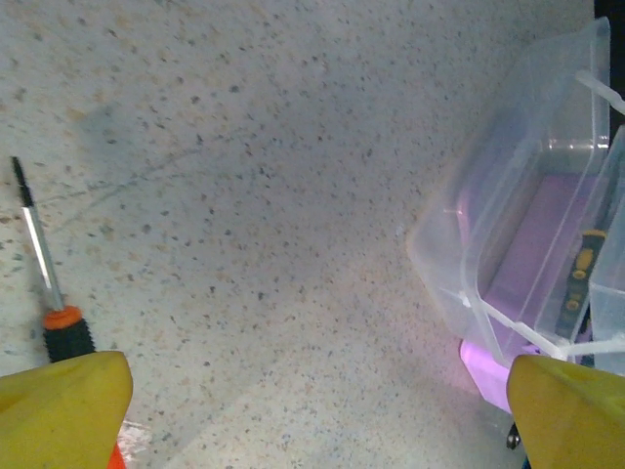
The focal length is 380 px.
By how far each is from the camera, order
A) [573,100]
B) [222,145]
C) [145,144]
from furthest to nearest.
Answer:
1. [573,100]
2. [222,145]
3. [145,144]

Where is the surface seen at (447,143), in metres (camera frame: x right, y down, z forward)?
(0.101, -0.068, 0.284)

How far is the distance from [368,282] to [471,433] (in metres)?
0.318

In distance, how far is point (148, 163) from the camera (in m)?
0.141

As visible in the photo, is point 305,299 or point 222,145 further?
point 305,299

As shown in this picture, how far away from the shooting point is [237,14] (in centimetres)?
15.4

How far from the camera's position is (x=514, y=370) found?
9.0cm

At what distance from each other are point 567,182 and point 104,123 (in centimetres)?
45.4

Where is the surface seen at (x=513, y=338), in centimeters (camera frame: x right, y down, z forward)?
(17.1, 8.9, 32.1)

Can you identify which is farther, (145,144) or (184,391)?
(184,391)

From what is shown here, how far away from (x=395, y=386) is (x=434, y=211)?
0.459 feet

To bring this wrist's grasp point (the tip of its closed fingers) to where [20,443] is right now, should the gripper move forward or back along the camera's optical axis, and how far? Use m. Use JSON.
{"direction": "back", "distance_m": 0.032}

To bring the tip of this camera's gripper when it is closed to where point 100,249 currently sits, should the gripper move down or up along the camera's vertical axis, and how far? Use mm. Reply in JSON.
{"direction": "up", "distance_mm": 29}

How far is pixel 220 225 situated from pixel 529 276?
12.83 inches

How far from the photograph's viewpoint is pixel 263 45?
164mm

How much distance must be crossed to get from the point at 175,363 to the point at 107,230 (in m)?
0.066

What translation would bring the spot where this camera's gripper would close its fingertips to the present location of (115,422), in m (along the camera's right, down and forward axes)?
(-0.047, 0.010, -0.005)

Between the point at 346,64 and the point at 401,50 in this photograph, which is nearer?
the point at 346,64

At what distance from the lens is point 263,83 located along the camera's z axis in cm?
16.8

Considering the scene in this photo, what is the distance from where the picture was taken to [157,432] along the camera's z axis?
0.539ft

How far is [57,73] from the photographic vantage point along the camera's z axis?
0.117 meters

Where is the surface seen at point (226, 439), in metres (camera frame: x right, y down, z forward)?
(-0.044, 0.104, 0.191)

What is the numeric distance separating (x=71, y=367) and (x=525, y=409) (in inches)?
3.95

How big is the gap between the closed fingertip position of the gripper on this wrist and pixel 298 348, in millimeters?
126

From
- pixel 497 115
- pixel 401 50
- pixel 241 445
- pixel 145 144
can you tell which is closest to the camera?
pixel 145 144

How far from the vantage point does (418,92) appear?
247 mm

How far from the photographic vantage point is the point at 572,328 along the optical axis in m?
0.260
